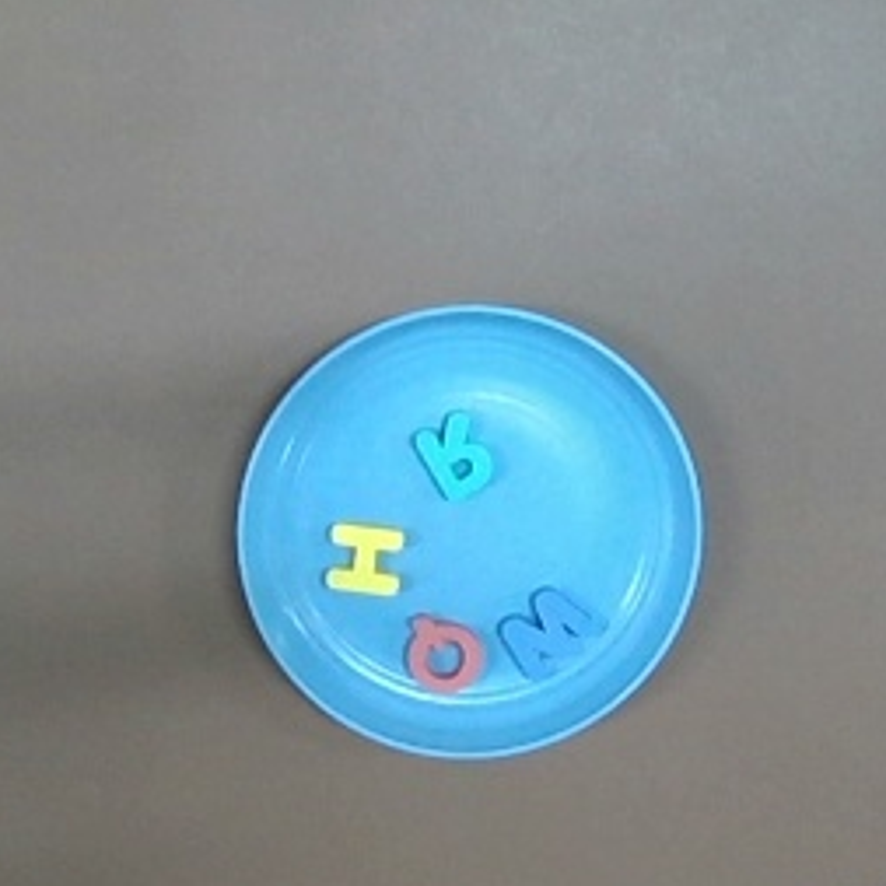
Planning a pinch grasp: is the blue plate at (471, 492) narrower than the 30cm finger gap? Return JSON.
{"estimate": true}
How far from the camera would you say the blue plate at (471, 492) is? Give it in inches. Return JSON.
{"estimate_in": 23.2}
